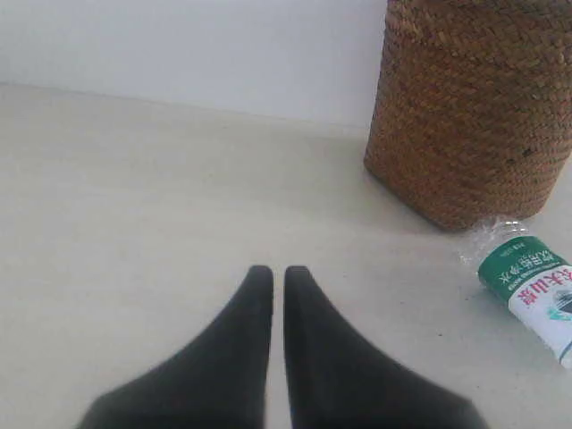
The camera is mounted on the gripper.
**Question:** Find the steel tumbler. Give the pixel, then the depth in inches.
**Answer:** Not found.

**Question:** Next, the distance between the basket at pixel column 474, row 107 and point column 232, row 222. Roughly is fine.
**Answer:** 10 inches.

